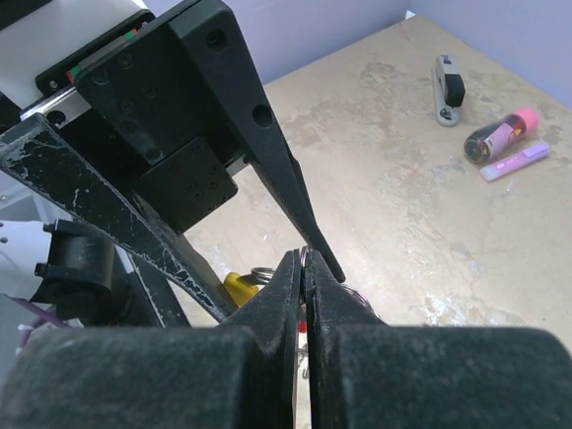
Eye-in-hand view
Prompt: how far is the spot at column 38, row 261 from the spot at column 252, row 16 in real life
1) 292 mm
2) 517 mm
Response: 2) 517 mm

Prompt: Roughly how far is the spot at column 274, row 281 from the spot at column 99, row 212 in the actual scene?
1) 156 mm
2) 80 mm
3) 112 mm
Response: 2) 80 mm

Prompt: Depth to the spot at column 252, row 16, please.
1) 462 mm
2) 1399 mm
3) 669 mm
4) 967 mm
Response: 3) 669 mm

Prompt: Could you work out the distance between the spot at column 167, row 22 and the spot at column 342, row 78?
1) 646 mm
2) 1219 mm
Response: 1) 646 mm

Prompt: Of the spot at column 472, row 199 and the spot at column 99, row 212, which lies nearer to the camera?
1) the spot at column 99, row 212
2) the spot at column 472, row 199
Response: 1) the spot at column 99, row 212

